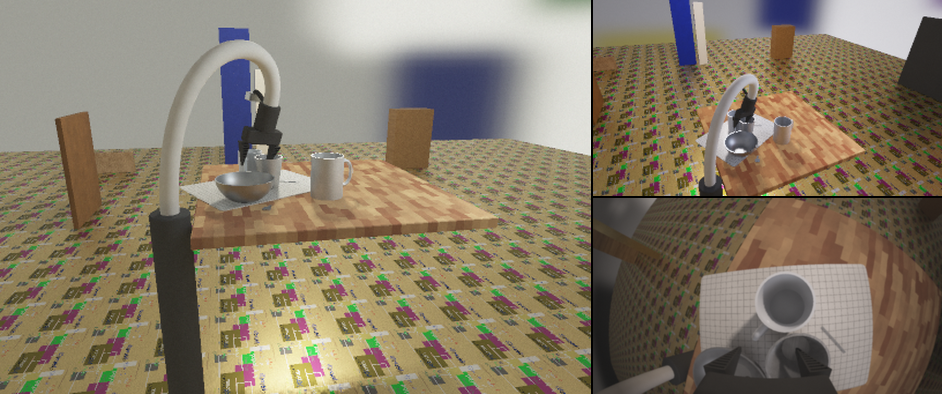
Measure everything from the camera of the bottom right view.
Estimate, in the real 3D scene, the distance from the cup at <787, 356> to the mug at <784, 303>.
(a) 10 centimetres
(b) 29 centimetres
(c) 17 centimetres
(d) 48 centimetres
=> (a)
Looking at this photo, is the mug at <784, 303> farther from the camera than point <744, 202>?
(a) Yes
(b) No
=> (b)
How far into the scene is point <735, 328>, counting from the camera?
(a) 25 centimetres
(b) 10 centimetres
(c) 16 centimetres
(d) 39 centimetres
=> (a)
Who's closer to the camera, point <858, 224> or point <872, 358>?
(a) point <858, 224>
(b) point <872, 358>
=> (b)
From the camera, how far is the cup at <787, 356>?
(a) 74 centimetres
(b) 12 centimetres
(c) 22 centimetres
(d) 41 centimetres
=> (c)
How far back from the lens is point <689, 305>?
(a) 158 centimetres
(b) 100 centimetres
(c) 250 centimetres
=> (b)
Estimate, in the real 3D scene, the distance from point <744, 202> to point <735, 328>.
(a) 78 centimetres
(b) 135 centimetres
=> (b)
